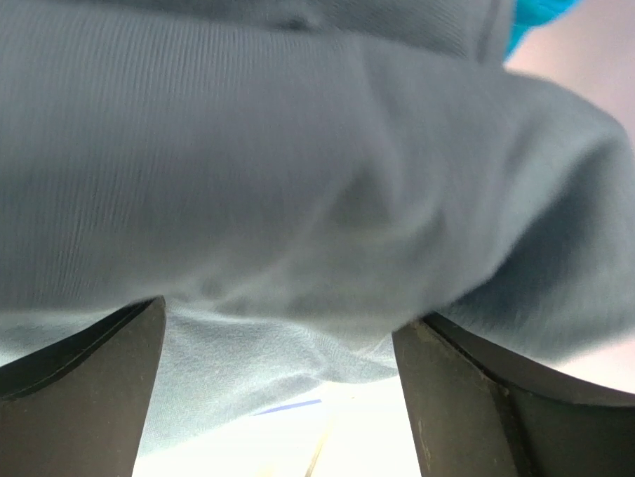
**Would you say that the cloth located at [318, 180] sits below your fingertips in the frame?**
No

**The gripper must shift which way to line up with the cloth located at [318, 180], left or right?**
Right

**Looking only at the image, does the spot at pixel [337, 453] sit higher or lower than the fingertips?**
Lower

